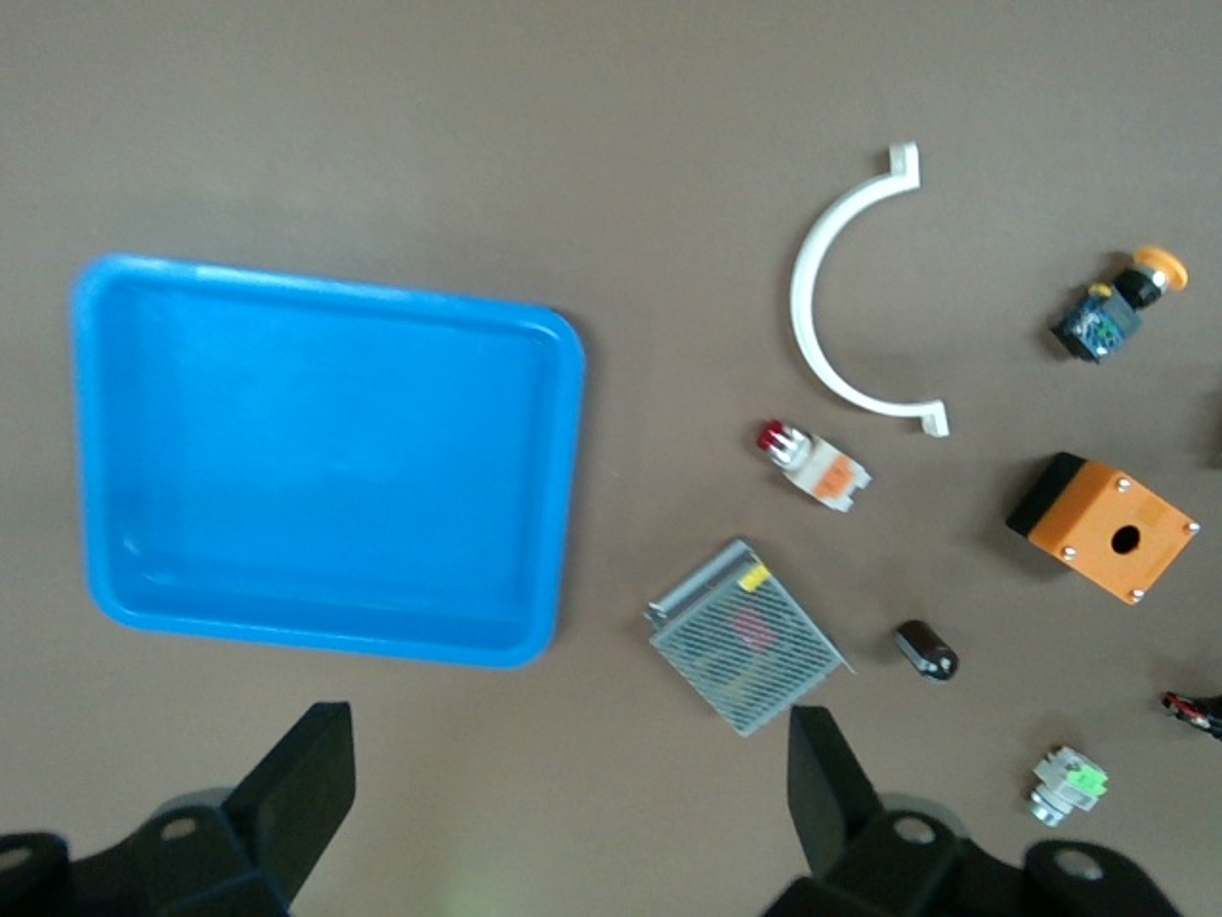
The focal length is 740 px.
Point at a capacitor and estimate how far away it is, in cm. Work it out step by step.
Position in the image: (927, 650)
Edges: (901, 624), (950, 677)
Size in pixels = √((950 − 901)² + (677 − 624)²) = 72 px
Real size ≈ 5.3 cm
Depth = focal length × real size ÷ size in pixels = 740 × 5.3 ÷ 72 = 54.5 cm
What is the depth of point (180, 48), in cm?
46.9
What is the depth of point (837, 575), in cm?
57.4
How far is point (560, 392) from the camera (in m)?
0.50
